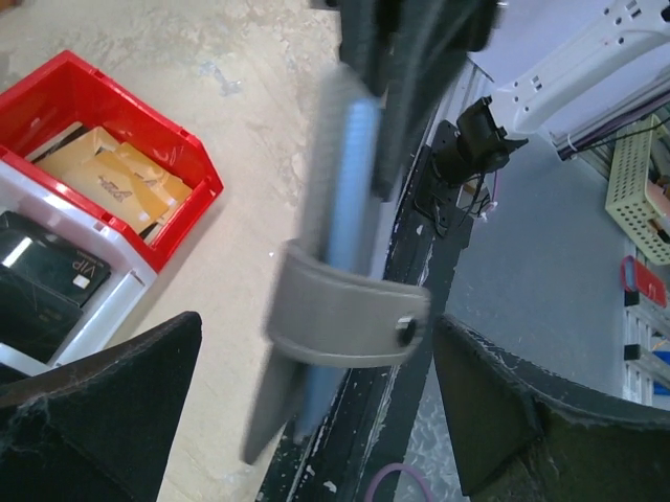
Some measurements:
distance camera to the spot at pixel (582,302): 29 inches.
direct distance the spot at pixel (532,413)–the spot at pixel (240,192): 18 inches.
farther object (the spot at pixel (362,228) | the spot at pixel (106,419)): The spot at pixel (362,228).
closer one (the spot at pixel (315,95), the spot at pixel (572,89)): The spot at pixel (572,89).
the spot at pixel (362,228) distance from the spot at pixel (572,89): 18 inches.
